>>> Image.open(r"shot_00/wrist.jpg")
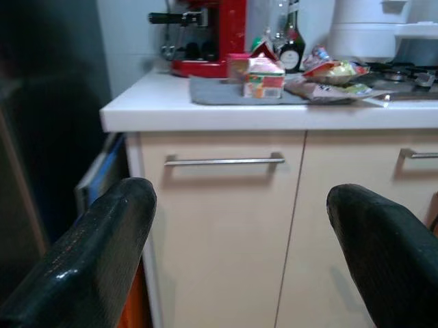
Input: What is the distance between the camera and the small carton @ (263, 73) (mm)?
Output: The small carton @ (263, 73) sits 488 millimeters from the camera.
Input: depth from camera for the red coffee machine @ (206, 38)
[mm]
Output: The depth of the red coffee machine @ (206, 38) is 854 millimeters.
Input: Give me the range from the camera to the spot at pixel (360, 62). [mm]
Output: The estimated depth of the spot at pixel (360, 62) from the camera is 778 millimeters.
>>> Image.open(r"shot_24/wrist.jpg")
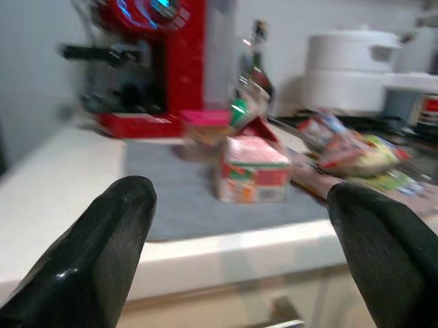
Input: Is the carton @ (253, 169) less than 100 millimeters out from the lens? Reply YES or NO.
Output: NO
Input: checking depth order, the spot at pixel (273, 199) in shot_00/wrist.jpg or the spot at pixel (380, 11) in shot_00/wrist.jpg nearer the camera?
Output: The nearer to the camera, of the spot at pixel (273, 199) in shot_00/wrist.jpg and the spot at pixel (380, 11) in shot_00/wrist.jpg, is the spot at pixel (273, 199) in shot_00/wrist.jpg.
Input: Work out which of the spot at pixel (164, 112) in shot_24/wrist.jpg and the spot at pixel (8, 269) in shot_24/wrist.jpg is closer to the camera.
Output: Checking the spot at pixel (164, 112) in shot_24/wrist.jpg against the spot at pixel (8, 269) in shot_24/wrist.jpg, the one with less depth is the spot at pixel (8, 269) in shot_24/wrist.jpg.
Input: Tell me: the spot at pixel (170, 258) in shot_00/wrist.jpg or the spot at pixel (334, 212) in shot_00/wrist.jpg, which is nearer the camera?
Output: Comparing how far the spot at pixel (170, 258) in shot_00/wrist.jpg and the spot at pixel (334, 212) in shot_00/wrist.jpg are from the camera, the nearer is the spot at pixel (334, 212) in shot_00/wrist.jpg.
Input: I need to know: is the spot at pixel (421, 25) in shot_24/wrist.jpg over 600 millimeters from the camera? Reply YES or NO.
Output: YES
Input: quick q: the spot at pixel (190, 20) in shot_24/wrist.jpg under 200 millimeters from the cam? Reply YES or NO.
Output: NO
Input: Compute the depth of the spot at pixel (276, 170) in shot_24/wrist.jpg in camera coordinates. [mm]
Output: The distance from the camera to the spot at pixel (276, 170) in shot_24/wrist.jpg is 275 millimeters.
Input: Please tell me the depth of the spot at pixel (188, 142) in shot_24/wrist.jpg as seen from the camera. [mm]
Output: Along the camera's viewing axis, the spot at pixel (188, 142) in shot_24/wrist.jpg is 391 millimeters out.
